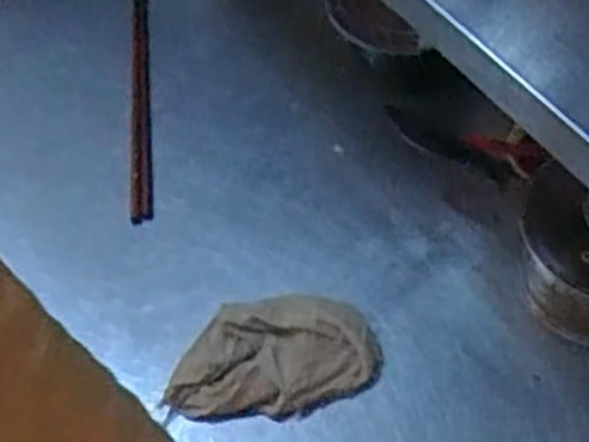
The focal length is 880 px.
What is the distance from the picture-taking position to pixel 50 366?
1.434 feet

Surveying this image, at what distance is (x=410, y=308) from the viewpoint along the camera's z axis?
809mm

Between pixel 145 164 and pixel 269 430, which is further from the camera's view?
pixel 145 164

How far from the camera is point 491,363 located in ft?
2.528

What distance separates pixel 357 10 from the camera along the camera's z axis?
2.857 feet

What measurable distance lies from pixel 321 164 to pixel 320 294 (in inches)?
5.95

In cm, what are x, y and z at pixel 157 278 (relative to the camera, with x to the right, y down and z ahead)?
(-12.0, 5.0, 84.0)

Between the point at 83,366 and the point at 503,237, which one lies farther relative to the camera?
the point at 503,237

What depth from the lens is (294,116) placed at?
939 millimetres

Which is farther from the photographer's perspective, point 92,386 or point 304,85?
point 304,85

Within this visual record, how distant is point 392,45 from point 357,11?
5.0cm

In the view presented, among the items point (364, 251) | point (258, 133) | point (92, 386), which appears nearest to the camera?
point (92, 386)

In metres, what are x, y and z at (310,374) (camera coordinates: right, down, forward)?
(0.015, 0.127, 0.759)

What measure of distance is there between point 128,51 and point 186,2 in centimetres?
9.3

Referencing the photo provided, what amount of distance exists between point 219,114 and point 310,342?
1.034 feet

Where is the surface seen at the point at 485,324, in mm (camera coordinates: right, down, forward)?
(172, 94, 789)

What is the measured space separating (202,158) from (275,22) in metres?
0.183

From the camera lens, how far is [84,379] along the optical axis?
0.458 m

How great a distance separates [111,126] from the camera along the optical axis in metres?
0.965

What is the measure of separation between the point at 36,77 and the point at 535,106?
726mm

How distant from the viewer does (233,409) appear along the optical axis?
2.482ft

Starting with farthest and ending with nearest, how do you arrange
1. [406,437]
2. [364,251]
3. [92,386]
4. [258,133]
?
1. [258,133]
2. [364,251]
3. [406,437]
4. [92,386]

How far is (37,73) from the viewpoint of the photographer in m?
1.025
